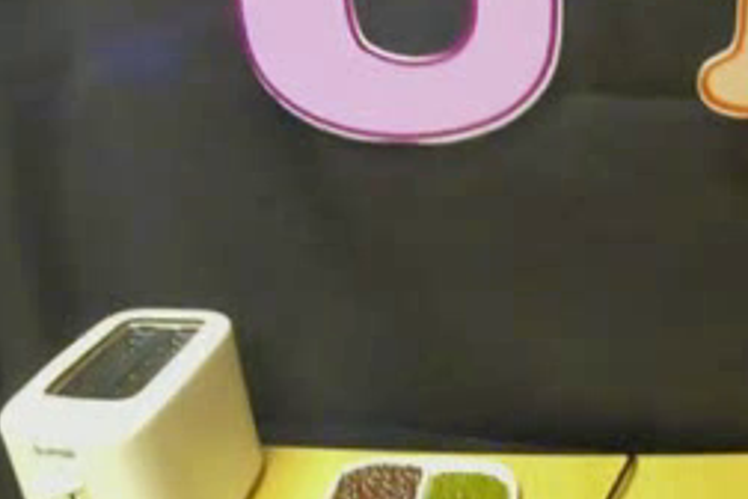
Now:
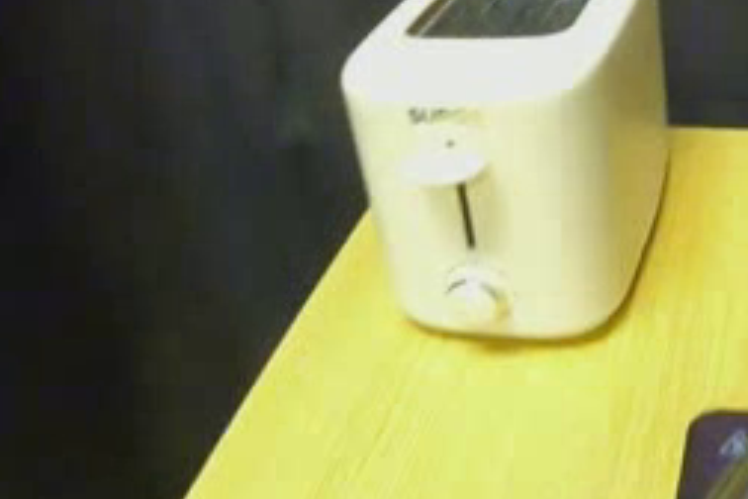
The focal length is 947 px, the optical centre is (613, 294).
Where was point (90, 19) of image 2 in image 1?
out of view
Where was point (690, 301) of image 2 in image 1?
out of view
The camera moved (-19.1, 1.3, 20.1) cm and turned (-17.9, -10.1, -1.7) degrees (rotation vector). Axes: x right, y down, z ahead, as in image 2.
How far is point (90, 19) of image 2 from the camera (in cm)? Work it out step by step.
In image 1: out of view, so can't triangulate
Estimated depth ≈ 54.6 cm
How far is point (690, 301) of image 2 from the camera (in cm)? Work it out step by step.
In image 1: out of view, so can't triangulate
Estimated depth ≈ 48.7 cm
